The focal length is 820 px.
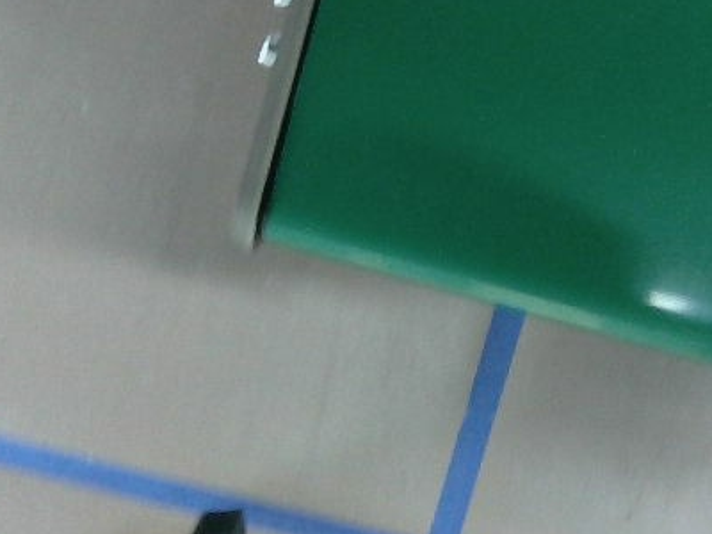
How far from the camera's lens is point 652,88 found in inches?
6.88

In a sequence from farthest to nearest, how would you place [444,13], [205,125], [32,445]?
[32,445], [205,125], [444,13]

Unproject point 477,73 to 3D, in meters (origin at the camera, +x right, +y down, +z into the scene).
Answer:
(0.027, -0.042, 0.176)

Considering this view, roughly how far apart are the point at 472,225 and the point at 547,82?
1.40 inches

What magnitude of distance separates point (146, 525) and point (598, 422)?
15.0 centimetres

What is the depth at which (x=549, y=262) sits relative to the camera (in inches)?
7.23

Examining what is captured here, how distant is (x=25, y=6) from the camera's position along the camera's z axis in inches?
9.91

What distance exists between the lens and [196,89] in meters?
0.25

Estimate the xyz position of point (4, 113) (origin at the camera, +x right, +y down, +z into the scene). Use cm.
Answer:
(-10.5, -4.7, 25.8)

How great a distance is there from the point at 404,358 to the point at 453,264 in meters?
0.09

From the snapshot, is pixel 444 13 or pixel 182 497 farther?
pixel 182 497

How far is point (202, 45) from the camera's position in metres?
0.25

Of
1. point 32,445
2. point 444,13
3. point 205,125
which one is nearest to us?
point 444,13

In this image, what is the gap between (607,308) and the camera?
18.5 cm

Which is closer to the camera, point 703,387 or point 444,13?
point 444,13

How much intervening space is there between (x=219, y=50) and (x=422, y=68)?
0.10 m

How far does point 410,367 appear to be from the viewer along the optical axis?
26.5 cm

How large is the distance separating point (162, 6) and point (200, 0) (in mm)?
11

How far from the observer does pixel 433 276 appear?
188mm

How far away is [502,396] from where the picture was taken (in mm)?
265

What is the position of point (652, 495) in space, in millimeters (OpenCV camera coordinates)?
(98, 76, 268)

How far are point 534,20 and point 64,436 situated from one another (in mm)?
197

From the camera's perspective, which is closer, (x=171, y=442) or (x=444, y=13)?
(x=444, y=13)
